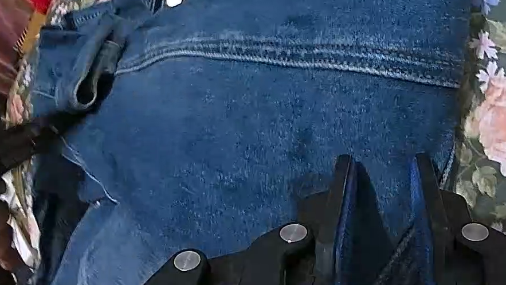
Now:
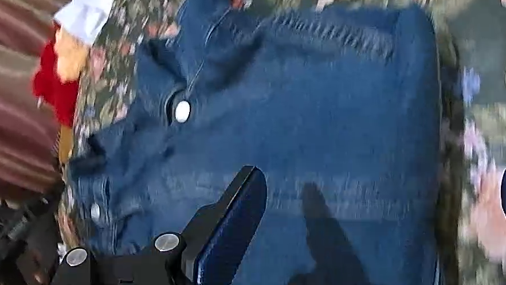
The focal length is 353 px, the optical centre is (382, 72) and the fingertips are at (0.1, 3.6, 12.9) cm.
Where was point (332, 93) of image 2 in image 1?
out of view
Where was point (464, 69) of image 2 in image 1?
out of view
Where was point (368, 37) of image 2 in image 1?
out of view
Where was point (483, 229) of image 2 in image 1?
[486, 127]
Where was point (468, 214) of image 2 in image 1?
[473, 110]
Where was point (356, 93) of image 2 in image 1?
out of view
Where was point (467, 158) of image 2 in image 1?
[478, 60]
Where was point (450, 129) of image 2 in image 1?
[468, 29]
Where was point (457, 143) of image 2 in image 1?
[471, 45]
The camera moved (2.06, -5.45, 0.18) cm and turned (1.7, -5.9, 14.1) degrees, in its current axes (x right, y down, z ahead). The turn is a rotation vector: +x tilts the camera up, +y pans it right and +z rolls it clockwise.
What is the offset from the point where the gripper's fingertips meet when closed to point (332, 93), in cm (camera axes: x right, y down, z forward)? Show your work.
Match in image 1: out of view, so can't triangulate
Estimated depth ≈ 18.6 cm
Right of the camera = (x - centre x) · depth / focal length = (332 - 382) · 18.6 / 353 = -2.6 cm
Down from the camera = (y - centre y) · depth / focal length = (93 - 72) · 18.6 / 353 = 1.1 cm
From the fingertips = (right, down, depth) - fingertips = (-2.6, 1.1, 18.6) - (0.1, 3.6, 12.9) = (-2.7, -2.5, 5.7) cm
Between the fingers? no
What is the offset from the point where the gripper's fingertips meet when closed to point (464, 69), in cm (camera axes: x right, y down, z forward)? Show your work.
Match in image 1: out of view, so can't triangulate
Estimated depth ≈ 17.5 cm
Right of the camera = (x - centre x) · depth / focal length = (464 - 382) · 17.5 / 353 = 4.1 cm
Down from the camera = (y - centre y) · depth / focal length = (69 - 72) · 17.5 / 353 = -0.1 cm
From the fingertips = (right, down, depth) - fingertips = (4.1, -0.1, 17.5) - (0.1, 3.6, 12.9) = (4.0, -3.7, 4.6) cm
Between the fingers? no
